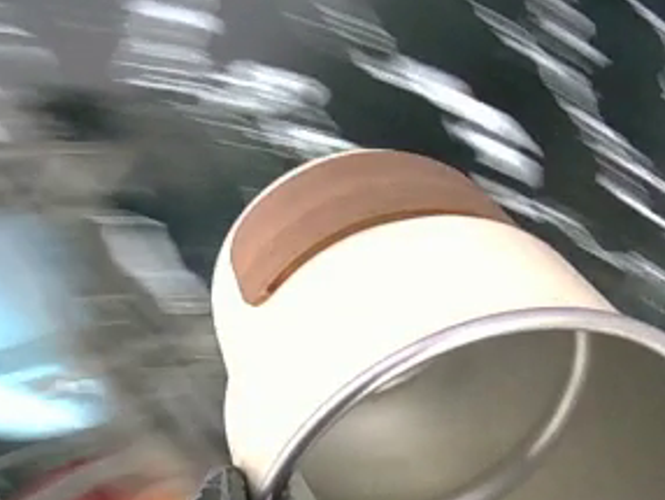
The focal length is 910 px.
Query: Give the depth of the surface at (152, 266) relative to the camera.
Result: 41.2 centimetres
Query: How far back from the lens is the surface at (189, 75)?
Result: 39.5 centimetres
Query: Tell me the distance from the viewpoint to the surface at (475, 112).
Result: 35.4 centimetres
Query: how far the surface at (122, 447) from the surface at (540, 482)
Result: 23.2 centimetres
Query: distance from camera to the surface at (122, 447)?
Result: 36.2 centimetres
